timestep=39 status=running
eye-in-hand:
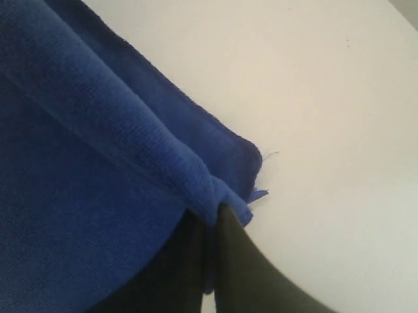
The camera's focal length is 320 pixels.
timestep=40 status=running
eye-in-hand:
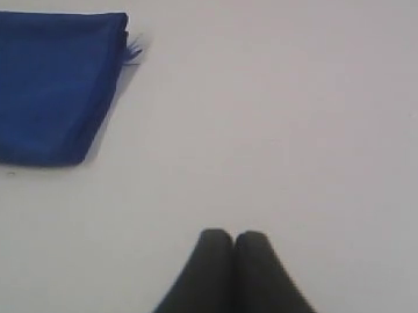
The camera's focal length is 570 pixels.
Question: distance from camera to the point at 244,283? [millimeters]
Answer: The depth is 95 mm.

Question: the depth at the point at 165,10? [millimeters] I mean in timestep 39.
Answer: About 232 mm.

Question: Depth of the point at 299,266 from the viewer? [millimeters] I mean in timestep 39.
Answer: I'd estimate 211 mm.

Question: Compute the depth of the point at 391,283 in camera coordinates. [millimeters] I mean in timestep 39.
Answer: Approximately 231 mm.

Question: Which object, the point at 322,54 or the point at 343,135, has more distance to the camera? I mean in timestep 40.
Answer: The point at 322,54, I'd say.

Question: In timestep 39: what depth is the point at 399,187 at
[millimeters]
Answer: The camera is 261 mm from the point at 399,187.

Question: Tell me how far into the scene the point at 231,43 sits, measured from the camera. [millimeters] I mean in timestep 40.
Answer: Roughly 500 mm.

